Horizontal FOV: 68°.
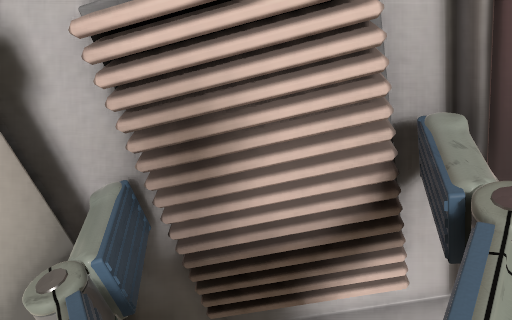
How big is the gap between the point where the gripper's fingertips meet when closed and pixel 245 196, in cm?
1.1

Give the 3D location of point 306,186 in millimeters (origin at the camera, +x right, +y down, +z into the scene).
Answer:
(17, 9, 127)

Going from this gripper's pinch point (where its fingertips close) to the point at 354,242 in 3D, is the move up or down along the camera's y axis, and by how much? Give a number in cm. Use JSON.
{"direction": "down", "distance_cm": 2.2}

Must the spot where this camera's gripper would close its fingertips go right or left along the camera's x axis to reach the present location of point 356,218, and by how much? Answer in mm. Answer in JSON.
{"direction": "right", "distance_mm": 30}

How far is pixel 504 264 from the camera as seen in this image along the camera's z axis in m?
0.067

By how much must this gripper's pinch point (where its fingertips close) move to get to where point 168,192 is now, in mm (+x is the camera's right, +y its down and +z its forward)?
(-36, 2, 5)

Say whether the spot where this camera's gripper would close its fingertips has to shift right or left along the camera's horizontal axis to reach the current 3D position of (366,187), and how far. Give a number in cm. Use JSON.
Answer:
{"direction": "right", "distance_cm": 3.3}

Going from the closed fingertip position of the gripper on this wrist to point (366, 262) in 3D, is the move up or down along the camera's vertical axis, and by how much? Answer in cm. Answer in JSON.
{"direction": "down", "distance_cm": 3.0}

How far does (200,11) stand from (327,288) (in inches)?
4.49

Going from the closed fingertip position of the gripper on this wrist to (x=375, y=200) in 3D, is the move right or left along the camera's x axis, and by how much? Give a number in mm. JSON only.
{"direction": "right", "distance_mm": 35}

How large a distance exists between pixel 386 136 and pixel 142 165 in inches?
3.06

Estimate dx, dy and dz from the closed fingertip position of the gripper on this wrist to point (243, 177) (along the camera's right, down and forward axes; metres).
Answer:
(-0.009, -0.003, 0.001)

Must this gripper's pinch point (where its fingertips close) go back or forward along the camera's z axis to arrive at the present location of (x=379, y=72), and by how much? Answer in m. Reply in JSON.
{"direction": "back", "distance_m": 0.019}

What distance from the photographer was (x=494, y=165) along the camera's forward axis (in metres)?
0.124

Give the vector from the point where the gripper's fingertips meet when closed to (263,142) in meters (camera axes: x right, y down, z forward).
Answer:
(-0.003, -0.014, -0.009)

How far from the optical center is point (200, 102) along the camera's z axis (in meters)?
0.113

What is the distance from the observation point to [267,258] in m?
0.145

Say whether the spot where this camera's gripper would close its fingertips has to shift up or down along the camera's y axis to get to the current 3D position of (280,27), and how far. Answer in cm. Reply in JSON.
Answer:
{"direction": "up", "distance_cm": 4.4}

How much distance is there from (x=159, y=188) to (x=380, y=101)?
0.252ft

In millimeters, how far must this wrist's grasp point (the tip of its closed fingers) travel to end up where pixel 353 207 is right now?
31
